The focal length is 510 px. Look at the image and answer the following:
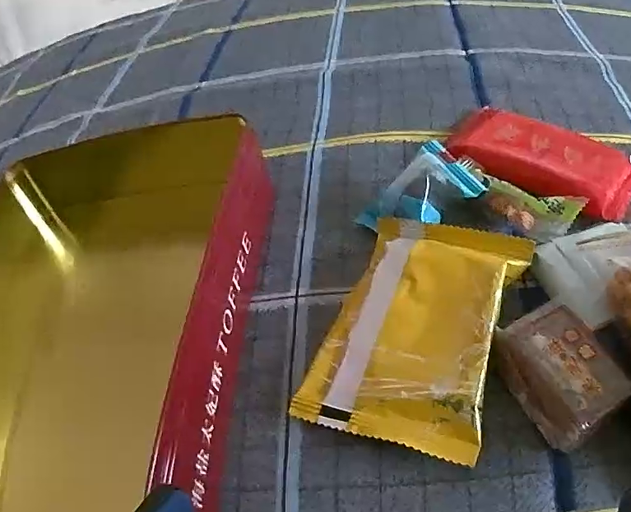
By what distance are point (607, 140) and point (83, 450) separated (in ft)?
1.088

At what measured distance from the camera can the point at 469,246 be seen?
0.211m

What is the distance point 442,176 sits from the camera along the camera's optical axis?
231 millimetres

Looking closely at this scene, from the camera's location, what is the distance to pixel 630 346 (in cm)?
16.0

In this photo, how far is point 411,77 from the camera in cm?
33.8

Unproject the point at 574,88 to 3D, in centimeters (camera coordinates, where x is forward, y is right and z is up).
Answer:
(30.7, 17.2, 12.4)

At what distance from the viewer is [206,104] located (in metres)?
0.364

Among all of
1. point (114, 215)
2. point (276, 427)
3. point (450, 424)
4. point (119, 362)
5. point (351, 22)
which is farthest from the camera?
point (351, 22)

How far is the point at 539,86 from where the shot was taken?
312 mm

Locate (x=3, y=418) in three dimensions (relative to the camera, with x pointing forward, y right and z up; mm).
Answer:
(225, -172, -76)

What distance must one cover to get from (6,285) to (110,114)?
0.176 metres

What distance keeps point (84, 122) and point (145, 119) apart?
7.4 cm

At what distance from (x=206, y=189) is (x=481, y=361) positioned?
188 millimetres

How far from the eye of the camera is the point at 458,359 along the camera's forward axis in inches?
7.00

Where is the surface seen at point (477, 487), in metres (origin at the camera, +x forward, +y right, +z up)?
(0.161, 0.057, -0.082)

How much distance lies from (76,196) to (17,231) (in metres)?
0.045

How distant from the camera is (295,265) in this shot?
9.64 inches

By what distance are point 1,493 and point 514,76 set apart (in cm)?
40.0

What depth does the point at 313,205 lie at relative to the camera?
269 millimetres

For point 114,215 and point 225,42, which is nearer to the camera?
point 114,215

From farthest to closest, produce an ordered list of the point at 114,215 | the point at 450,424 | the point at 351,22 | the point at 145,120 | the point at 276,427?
the point at 351,22 → the point at 145,120 → the point at 114,215 → the point at 276,427 → the point at 450,424

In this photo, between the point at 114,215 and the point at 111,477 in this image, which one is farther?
the point at 114,215

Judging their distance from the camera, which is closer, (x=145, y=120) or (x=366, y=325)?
(x=366, y=325)
